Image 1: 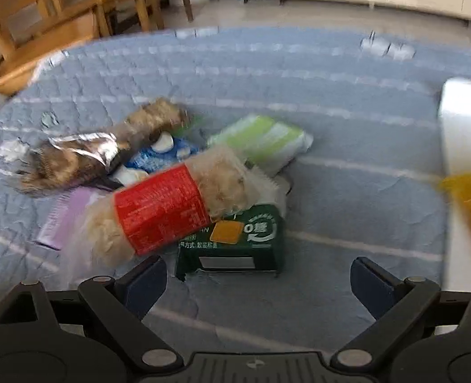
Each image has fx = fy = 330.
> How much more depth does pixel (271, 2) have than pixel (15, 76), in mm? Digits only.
1441
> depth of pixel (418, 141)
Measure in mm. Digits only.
206
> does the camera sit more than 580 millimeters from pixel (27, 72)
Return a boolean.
True
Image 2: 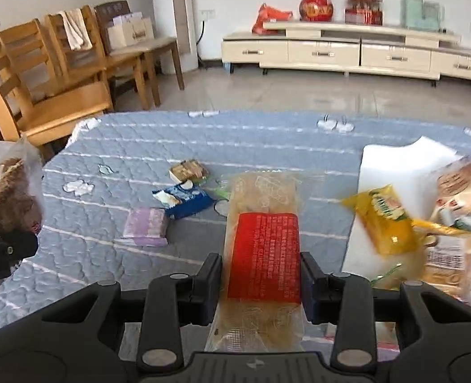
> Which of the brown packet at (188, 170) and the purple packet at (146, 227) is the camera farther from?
brown packet
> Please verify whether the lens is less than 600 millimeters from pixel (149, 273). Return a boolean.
True
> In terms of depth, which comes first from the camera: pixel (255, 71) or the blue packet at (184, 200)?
blue packet at (184, 200)
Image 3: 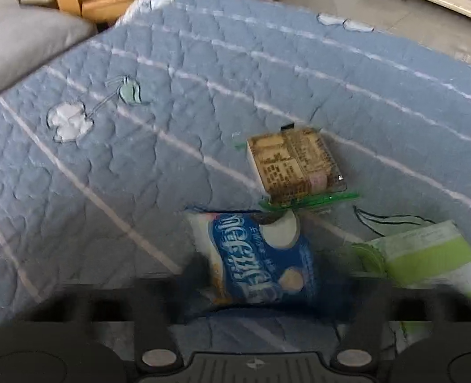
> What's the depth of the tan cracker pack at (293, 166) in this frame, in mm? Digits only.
191
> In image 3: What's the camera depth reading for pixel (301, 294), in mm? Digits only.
111
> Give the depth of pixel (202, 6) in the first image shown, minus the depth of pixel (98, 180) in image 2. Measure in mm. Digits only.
1869
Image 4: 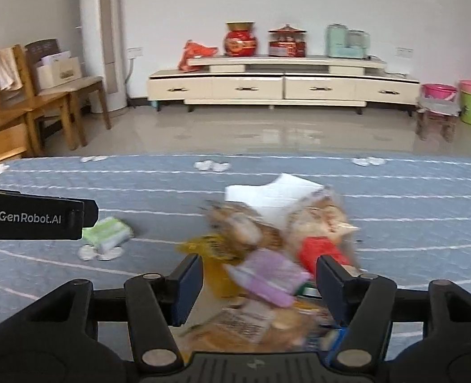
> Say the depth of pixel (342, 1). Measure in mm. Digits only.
2200
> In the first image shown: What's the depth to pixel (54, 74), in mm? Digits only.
402
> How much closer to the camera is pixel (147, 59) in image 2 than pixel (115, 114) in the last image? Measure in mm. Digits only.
602
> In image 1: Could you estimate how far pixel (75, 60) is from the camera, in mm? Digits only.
423
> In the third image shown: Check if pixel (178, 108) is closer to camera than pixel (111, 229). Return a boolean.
False
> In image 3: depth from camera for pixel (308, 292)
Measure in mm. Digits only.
110
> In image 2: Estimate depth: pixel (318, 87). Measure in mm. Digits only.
2286
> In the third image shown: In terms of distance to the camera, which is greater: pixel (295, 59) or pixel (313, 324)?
pixel (295, 59)
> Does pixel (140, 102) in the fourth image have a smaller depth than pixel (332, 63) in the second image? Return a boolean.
False
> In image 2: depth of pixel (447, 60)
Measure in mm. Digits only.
1982
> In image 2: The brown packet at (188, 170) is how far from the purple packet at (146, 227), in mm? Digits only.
121
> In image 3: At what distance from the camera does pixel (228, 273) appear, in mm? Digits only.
117
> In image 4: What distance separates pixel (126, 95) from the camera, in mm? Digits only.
2833
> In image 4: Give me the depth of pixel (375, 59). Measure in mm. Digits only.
2348
